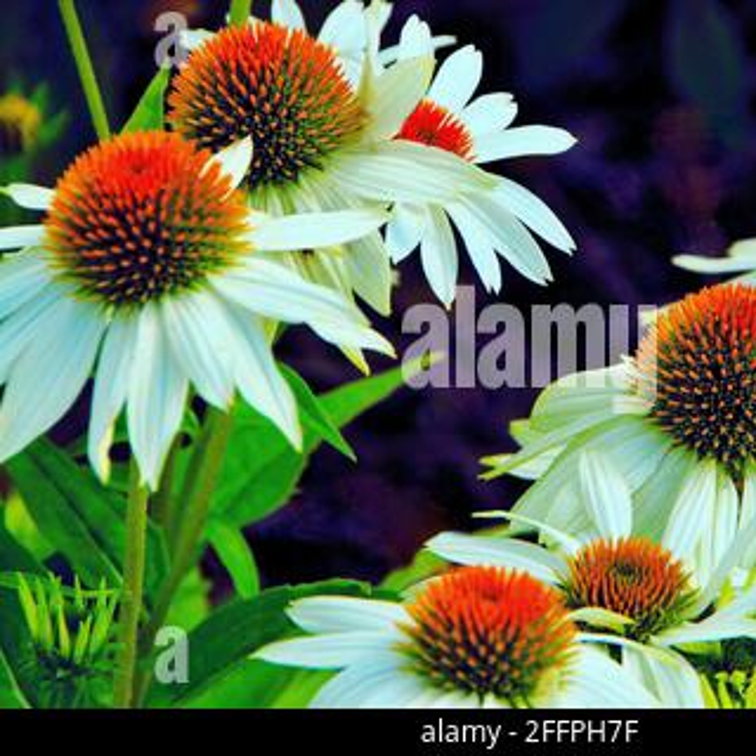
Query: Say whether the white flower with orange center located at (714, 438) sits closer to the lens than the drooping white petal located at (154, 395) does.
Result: Nope.
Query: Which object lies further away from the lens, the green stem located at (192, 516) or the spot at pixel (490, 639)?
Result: The green stem located at (192, 516).
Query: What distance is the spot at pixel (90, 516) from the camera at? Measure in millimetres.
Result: 540mm.
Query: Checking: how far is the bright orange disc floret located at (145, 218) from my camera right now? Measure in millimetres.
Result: 461mm.
